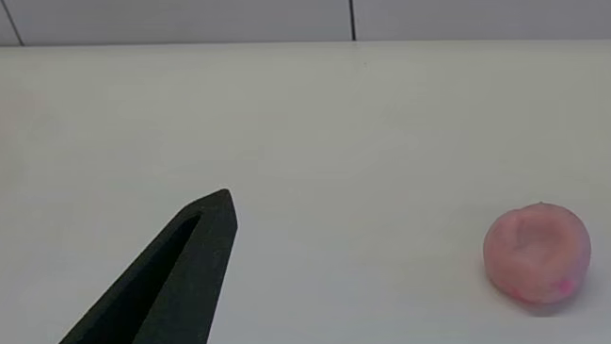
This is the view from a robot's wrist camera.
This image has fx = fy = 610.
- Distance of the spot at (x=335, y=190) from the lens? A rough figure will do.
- 44 centimeters
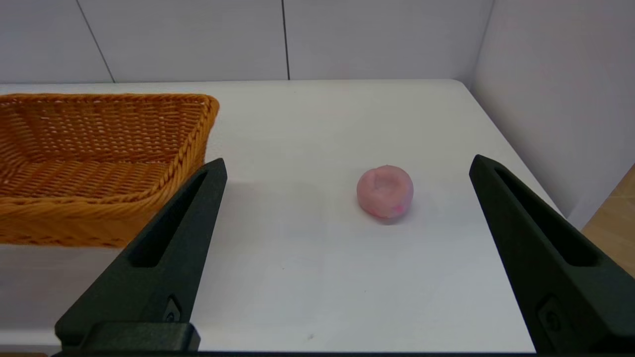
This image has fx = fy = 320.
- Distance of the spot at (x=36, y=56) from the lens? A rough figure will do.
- 65 centimeters
